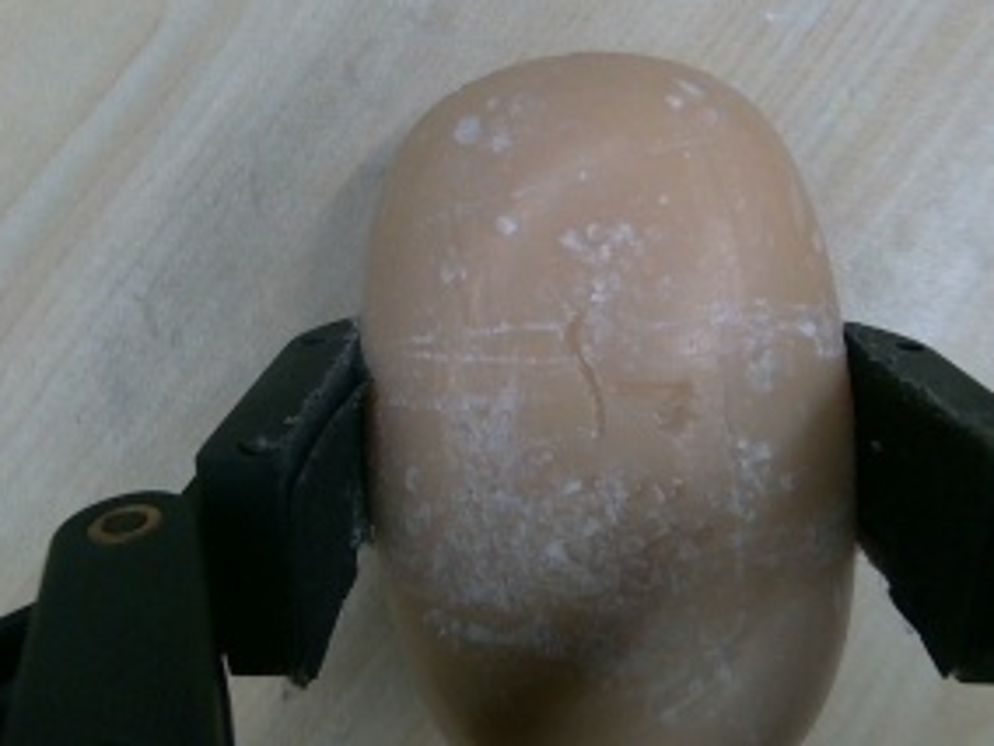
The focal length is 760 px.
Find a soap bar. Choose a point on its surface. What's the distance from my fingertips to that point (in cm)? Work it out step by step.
Where the fingertips would meet: at (600, 376), depth ≈ 11.4 cm
Soap bar: at (614, 492), depth ≈ 7.5 cm
Ahead = object depth - fingertip depth = 7.5 - 11.4 = -3.9 cm
Right of the fingertips ≈ -0.2 cm
Down from the fingertips ≈ 0.9 cm
Distance = √(ahead² + right² + down²) = √((-3.9)² + (-0.2)² + 0.9²) = 4.0 cm
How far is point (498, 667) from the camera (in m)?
0.077
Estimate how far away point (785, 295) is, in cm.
8.1
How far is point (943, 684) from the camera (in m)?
0.117
